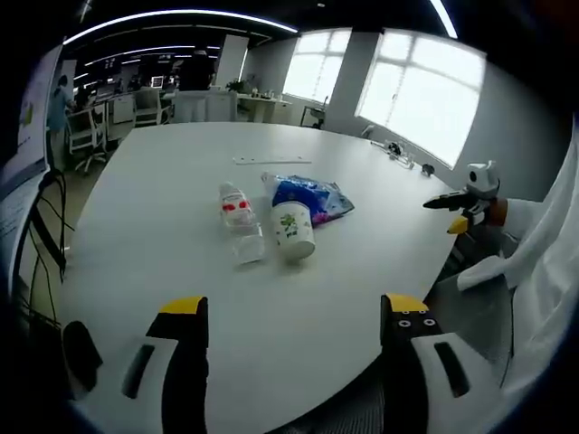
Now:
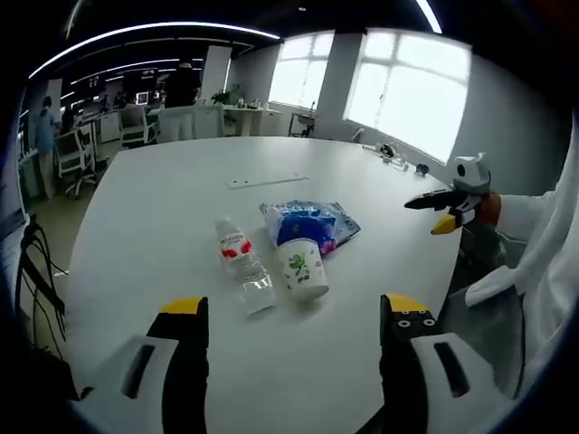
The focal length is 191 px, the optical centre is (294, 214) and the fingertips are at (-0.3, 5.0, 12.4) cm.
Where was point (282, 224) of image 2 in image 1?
[278, 188]
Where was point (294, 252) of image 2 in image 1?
[286, 212]
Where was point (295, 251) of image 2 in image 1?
[287, 211]
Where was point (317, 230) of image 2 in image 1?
[312, 201]
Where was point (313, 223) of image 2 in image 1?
[308, 195]
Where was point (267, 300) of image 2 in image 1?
[257, 252]
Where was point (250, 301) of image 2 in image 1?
[242, 251]
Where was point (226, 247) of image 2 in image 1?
[226, 203]
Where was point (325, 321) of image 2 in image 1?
[310, 279]
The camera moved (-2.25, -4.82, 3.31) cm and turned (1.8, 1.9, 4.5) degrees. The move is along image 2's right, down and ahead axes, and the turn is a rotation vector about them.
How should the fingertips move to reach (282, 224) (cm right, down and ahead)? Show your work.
Match in image 1: (278, 188)
Lens distortion: small
Corrected for the turn = (278, 188) rotated by (-1.8, -1.9, -4.5) degrees = (270, 196)
Disparity in y = 196 - 224 = -28 px
Pixels from centre = 196 - 214 = -18 px
Depth = (focal length * move down - pixels from centre * move ahead) / disparity = (191 * (-4.82) - (-18) * 3.31) / (-28) = (-920.62 - (-59.58)) / (-28) = -861.04 / (-28) = 30.8 cm
Right of the camera = (x - centre x) * depth / focal length = (282 - 294) * 30.8 / 191 = -1.9 cm
Down from the camera = (y - centre y) * depth / focal length = (224 - 214) * 30.8 / 191 = 1.6 cm
From the fingertips = (right, down, depth) - fingertips = (-1.9, 1.6, 30.8) - (-0.3, 5.0, 12.4) = (-1.6, -3.4, 18.4) cm
Between the fingers? no
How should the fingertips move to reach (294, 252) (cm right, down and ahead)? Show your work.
Match in image 1: (286, 212)
Lens distortion: small
Corrected for the turn = (286, 212) rotated by (-1.8, -1.9, -4.5) degrees = (280, 219)
Disparity in y = 219 - 252 = -33 px
Pixels from centre = 219 - 214 = 5 px
Depth = (focal length * move down - pixels from centre * move ahead) / disparity = (191 * (-4.82) - 5 * 3.31) / (-33) = (-920.62 - 16.55) / (-33) = -937.17 / (-33) = 28.4 cm
Right of the camera = (x - centre x) * depth / focal length = (294 - 294) * 28.4 / 191 = 0.0 cm
Down from the camera = (y - centre y) * depth / focal length = (252 - 214) * 28.4 / 191 = 5.7 cm
From the fingertips = (right, down, depth) - fingertips = (0.0, 5.7, 28.4) - (-0.3, 5.0, 12.4) = (0.3, 0.7, 16.0) cm
Between the fingers? no
